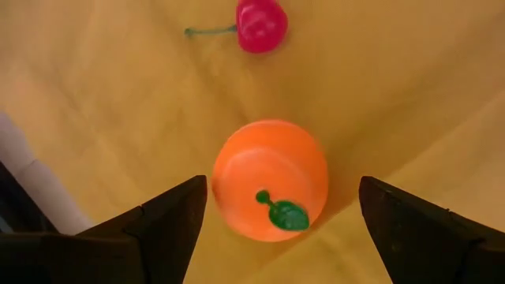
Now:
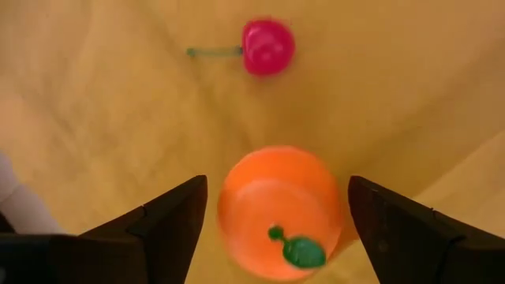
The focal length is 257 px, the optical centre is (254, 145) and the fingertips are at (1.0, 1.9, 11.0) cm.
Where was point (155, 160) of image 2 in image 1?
[156, 134]
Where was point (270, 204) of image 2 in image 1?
[258, 172]
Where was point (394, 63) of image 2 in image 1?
[385, 39]
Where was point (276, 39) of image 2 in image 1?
[268, 16]
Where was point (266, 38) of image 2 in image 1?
[258, 15]
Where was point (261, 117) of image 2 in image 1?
[256, 92]
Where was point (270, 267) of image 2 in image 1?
[258, 228]
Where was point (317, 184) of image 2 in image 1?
[305, 156]
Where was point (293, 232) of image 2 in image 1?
[279, 197]
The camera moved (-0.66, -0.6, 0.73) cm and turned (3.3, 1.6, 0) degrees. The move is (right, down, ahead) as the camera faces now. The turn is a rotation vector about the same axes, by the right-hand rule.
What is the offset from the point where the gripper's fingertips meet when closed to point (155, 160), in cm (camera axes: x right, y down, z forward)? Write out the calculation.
Same point in image 1: (156, 134)
Lens distortion: small, but the shift is too small to rely on once the turn is undone
Depth by eye ~ 13.9 cm
Right of the camera = (x - centre x) * depth / focal length = (155 - 254) * 13.9 / 257 = -5.4 cm
Down from the camera = (y - centre y) * depth / focal length = (160 - 145) * 13.9 / 257 = 0.8 cm
Offset = (right, down, depth) - fingertips = (-5.4, 0.8, 13.9) - (1.0, 1.9, 11.0) = (-6.4, -1.1, 2.9) cm
Between the fingers? no
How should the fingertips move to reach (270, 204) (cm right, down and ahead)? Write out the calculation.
Same point in image 1: (258, 172)
Lens distortion: small
Without the rotation = (258, 172) rotated by (-3.3, -1.6, 0) degrees = (251, 187)
Disparity in x = 251 - 270 = -19 px
Pixels from centre = 251 - 254 = -3 px
Depth = (focal length * move right - pixels from centre * move ahead) / disparity = (257 * (-0.66) - (-3) * 0.73) / (-19) = (-169.62 - (-2.19)) / (-19) = -167.43 / (-19) = 8.8 cm
Right of the camera = (x - centre x) * depth / focal length = (270 - 254) * 8.8 / 257 = 0.5 cm
Down from the camera = (y - centre y) * depth / focal length = (204 - 145) * 8.8 / 257 = 2.0 cm
Offset = (right, down, depth) - fingertips = (0.5, 2.0, 8.8) - (1.0, 1.9, 11.0) = (-0.5, 0.1, -2.2) cm
Between the fingers? yes
